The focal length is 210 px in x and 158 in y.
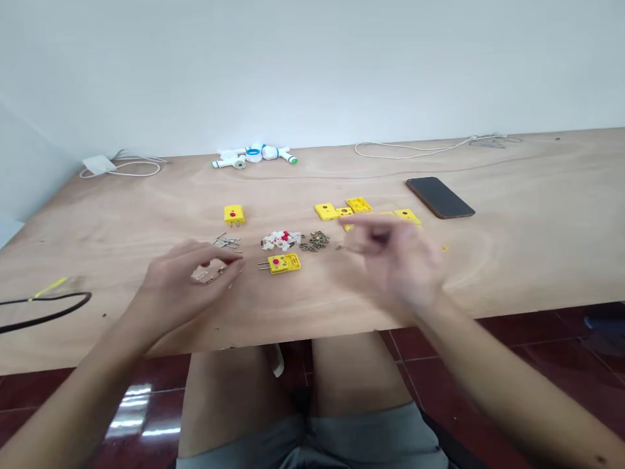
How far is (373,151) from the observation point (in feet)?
1.94

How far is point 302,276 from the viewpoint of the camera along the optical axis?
32.0cm

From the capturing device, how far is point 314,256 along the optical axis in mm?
344

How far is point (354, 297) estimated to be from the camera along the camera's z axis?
0.997 ft

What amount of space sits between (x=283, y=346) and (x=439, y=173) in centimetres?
104.0

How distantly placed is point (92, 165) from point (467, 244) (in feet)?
2.74

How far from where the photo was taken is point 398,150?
0.60 m

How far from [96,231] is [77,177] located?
252mm

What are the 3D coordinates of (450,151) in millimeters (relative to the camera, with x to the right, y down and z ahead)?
(378, -305, 606)

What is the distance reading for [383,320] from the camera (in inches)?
11.12

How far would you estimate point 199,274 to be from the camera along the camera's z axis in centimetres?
30.6

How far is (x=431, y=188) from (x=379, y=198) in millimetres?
119

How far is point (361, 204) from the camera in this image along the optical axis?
1.404 feet

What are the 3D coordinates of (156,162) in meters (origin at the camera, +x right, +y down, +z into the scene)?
(-0.400, -0.243, 0.487)

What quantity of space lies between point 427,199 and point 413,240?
0.33 m

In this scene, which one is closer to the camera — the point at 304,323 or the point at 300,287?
the point at 304,323

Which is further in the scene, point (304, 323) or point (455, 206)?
point (455, 206)

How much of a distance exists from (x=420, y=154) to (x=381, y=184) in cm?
22.1

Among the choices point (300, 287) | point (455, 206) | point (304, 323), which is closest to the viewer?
point (304, 323)

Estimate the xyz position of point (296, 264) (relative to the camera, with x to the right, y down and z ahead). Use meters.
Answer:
(-0.027, 0.064, 0.323)

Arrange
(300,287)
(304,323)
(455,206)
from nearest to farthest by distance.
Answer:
1. (304,323)
2. (300,287)
3. (455,206)

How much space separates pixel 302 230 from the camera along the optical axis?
0.38m
